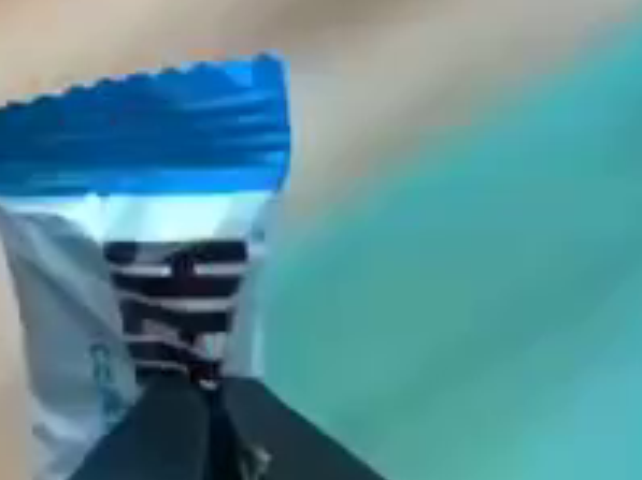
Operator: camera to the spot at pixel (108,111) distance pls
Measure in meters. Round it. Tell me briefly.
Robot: From the viewpoint of this photo, the spot at pixel (108,111) is 0.10 meters away.
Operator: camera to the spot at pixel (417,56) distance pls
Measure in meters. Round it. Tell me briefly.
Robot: From the viewpoint of this photo, the spot at pixel (417,56) is 0.31 meters away.
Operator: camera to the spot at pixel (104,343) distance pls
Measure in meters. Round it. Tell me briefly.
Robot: From the viewpoint of this photo, the spot at pixel (104,343) is 0.11 meters away.
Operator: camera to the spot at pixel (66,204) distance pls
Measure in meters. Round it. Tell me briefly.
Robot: From the viewpoint of this photo, the spot at pixel (66,204) is 0.11 meters away.
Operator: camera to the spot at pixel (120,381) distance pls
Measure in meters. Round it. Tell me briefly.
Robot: From the viewpoint of this photo, the spot at pixel (120,381) is 0.11 meters away.
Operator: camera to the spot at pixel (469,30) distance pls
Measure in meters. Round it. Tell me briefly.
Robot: From the viewpoint of this photo, the spot at pixel (469,30) is 0.32 meters away.
